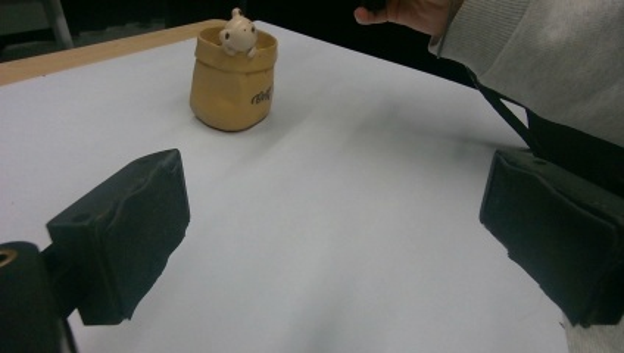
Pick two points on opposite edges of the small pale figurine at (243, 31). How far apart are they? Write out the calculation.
True size ≈ 2.6 cm
Endpoints: (223, 30), (256, 33)
Size in pixels = √((256 - 223)² + (33 - 30)²) = 33 px
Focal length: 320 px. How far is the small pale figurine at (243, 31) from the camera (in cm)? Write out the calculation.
Depth = focal length × true size / size in pixels = 320 × 2.6 / 33 = 25.2 cm
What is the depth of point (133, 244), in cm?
6.6
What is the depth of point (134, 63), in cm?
39.2
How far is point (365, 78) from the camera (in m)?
0.48
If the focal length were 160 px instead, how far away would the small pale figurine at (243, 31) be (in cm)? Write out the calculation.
Depth = focal length × true size / size in pixels = 160 × 2.6 / 33 = 12.6 cm
